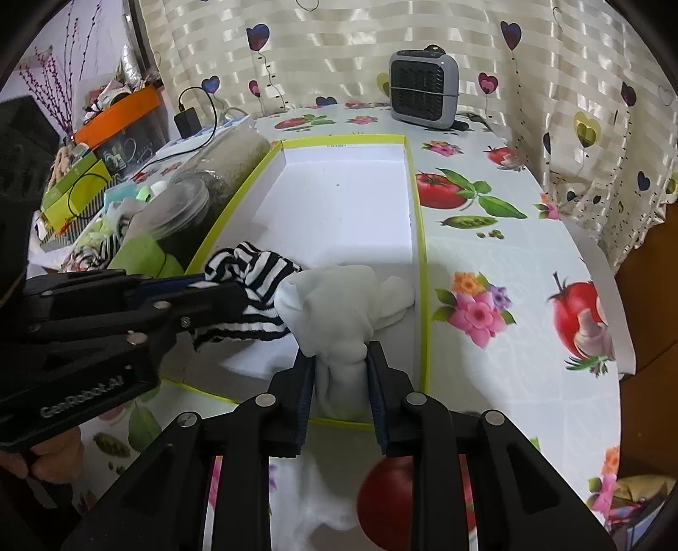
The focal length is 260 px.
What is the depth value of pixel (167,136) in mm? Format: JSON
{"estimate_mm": 579}

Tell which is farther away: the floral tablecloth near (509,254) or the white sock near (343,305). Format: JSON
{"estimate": "floral tablecloth"}

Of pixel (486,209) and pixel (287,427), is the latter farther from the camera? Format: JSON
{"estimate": false}

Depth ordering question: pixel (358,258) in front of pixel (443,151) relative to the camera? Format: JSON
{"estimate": true}

